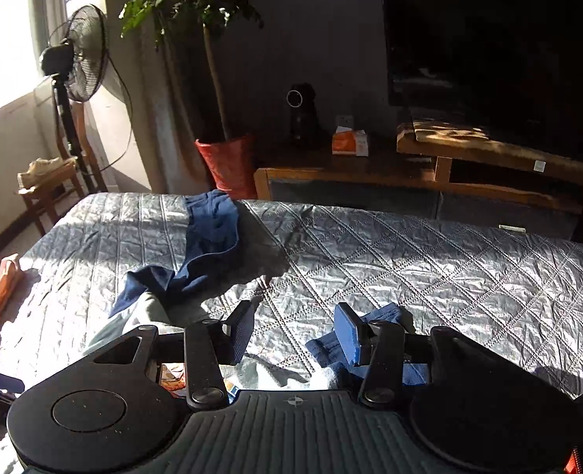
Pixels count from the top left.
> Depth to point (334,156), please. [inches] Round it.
35 inches
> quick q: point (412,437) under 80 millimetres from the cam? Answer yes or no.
yes
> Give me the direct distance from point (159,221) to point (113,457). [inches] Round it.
19 inches
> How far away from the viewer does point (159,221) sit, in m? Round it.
0.47 metres
